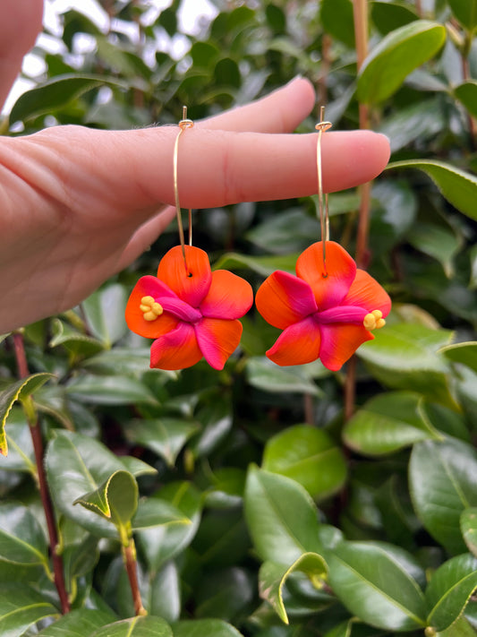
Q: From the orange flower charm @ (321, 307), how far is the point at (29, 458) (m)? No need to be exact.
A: 0.08 m
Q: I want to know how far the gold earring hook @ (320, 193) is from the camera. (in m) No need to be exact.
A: 0.16 m
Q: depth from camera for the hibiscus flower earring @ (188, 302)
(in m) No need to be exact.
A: 0.18 m
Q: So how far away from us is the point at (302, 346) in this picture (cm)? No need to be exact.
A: 17 cm
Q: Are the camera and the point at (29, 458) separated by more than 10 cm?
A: yes
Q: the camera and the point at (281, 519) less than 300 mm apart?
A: yes
